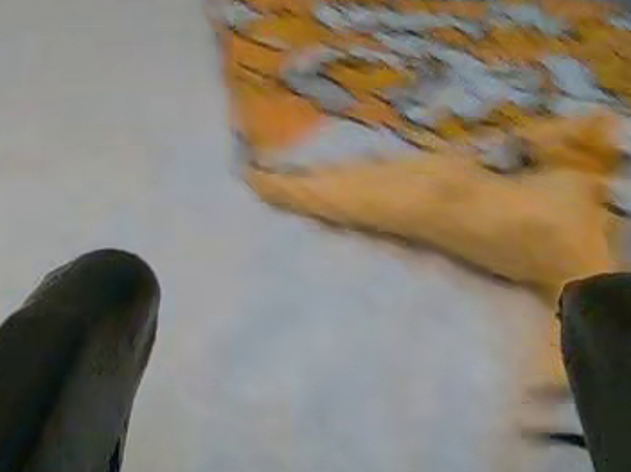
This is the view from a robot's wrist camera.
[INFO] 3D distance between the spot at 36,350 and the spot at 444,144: 59.3cm
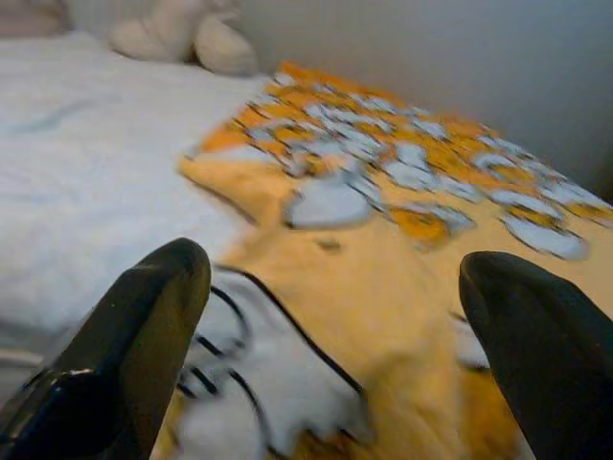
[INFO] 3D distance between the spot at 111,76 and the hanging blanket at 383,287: 96.6cm
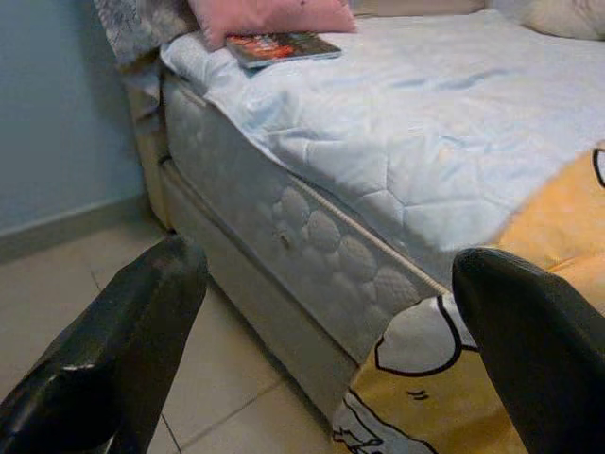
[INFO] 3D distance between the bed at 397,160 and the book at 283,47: 41.9cm
